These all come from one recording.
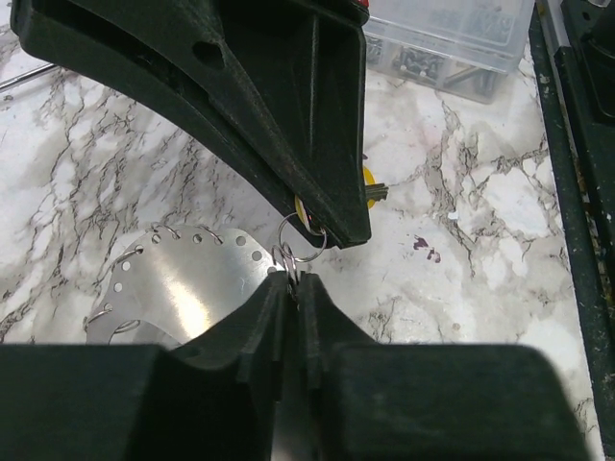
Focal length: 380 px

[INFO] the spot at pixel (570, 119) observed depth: 310 mm.
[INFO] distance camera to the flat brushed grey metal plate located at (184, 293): 155 mm.
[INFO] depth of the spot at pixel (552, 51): 361 mm.
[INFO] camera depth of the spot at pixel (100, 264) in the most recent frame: 218 mm.
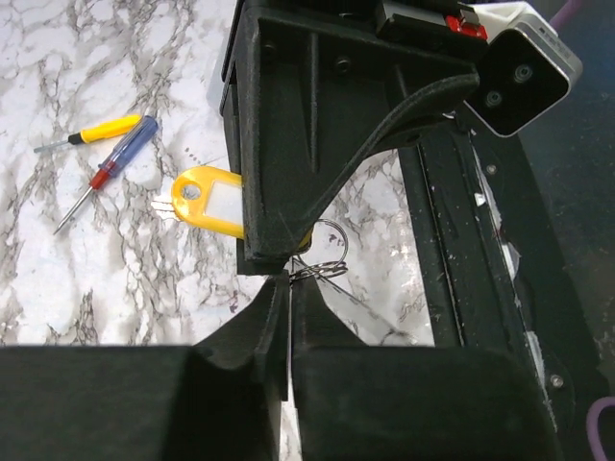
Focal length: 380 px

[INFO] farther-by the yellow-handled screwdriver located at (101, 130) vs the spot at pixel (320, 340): 420 mm.
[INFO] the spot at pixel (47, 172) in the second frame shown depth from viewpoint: 500 mm.
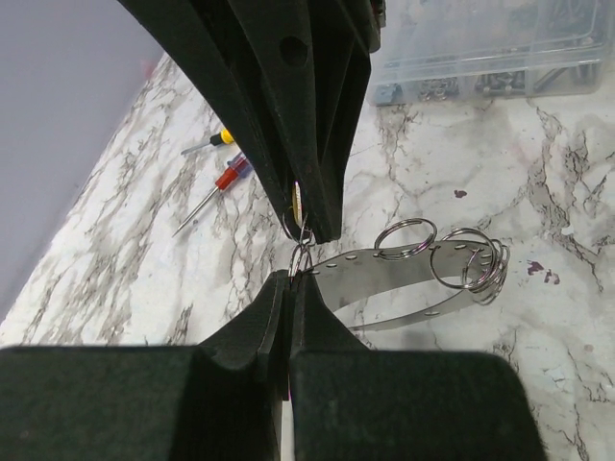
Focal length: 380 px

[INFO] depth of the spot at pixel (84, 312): 425 mm.
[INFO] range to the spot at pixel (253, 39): 104 mm.
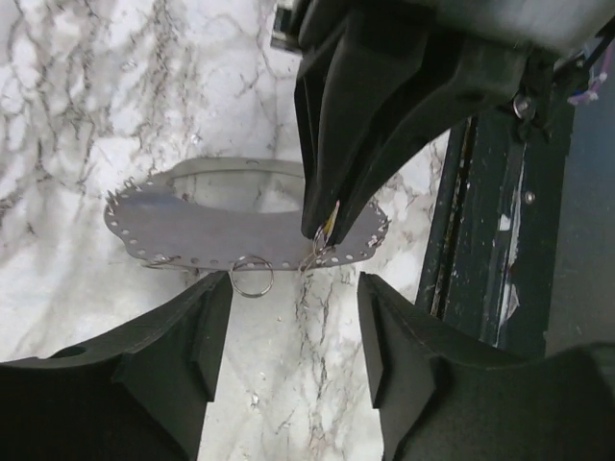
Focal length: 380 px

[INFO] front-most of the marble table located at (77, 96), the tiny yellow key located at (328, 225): The tiny yellow key.
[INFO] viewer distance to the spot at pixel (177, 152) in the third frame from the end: 498 mm.
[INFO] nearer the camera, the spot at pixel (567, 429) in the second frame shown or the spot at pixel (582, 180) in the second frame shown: The spot at pixel (567, 429) in the second frame shown.
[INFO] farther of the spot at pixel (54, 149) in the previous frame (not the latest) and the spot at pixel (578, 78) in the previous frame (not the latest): The spot at pixel (54, 149) in the previous frame (not the latest).
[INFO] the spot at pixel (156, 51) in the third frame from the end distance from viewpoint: 574 mm.
